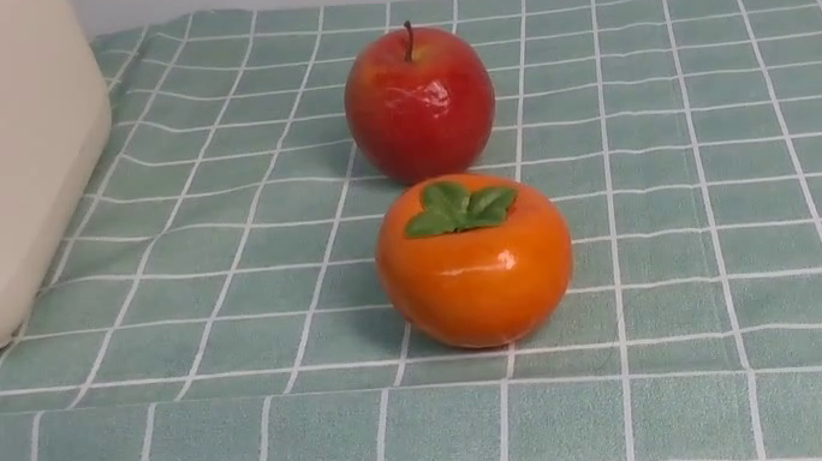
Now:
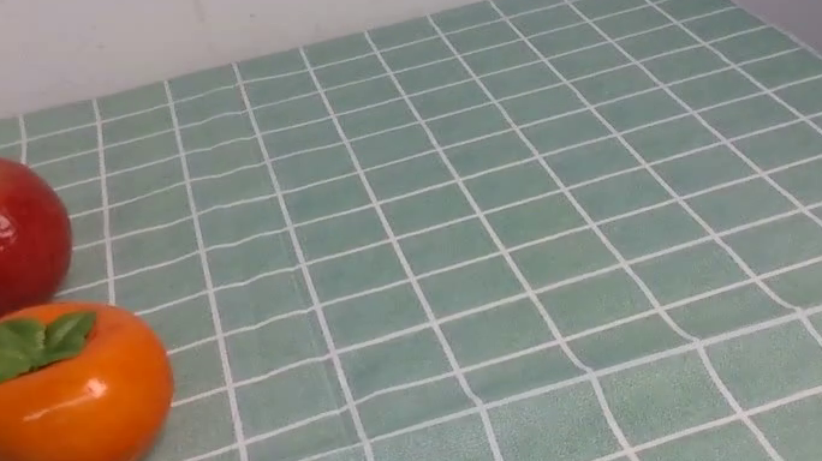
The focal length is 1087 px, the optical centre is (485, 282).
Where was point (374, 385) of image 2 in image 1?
[762, 318]
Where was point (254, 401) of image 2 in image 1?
[639, 306]
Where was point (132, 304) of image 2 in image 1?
[542, 190]
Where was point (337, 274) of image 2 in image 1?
[737, 199]
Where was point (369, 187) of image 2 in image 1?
[782, 119]
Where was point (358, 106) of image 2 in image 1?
[782, 34]
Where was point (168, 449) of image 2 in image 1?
[554, 332]
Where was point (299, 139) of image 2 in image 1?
[715, 59]
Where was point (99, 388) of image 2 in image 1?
[510, 260]
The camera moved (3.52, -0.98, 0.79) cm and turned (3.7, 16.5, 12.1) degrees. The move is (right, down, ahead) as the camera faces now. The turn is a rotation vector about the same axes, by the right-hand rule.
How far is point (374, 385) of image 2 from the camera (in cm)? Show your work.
In image 1: (762, 318)
Lens distortion: small
Without the rotation = (762, 318) rotated by (-3.7, -16.5, -12.1) degrees = (454, 361)
Shift in x = 454 - 374 = 80 px
Pixels from centre = 454 - 485 = -31 px
Depth = (focal length * move right - pixels from centre * move ahead) / shift = (1087 * 3.52 - (-31) * 0.79) / 80 = (3826.24 - (-24.49)) / 80 = 3850.73 / 80 = 48.1 cm
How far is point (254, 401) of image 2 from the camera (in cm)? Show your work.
In image 1: (639, 306)
Lens distortion: small
Without the rotation = (639, 306) rotated by (-3.7, -16.5, -12.1) degrees = (335, 377)
Shift in x = 335 - 254 = 81 px
Pixels from centre = 335 - 485 = -150 px
Depth = (focal length * move right - pixels from centre * move ahead) / shift = (1087 * 3.52 - (-150) * 0.79) / 81 = (3826.24 - (-118.5)) / 81 = 3944.74 / 81 = 48.7 cm
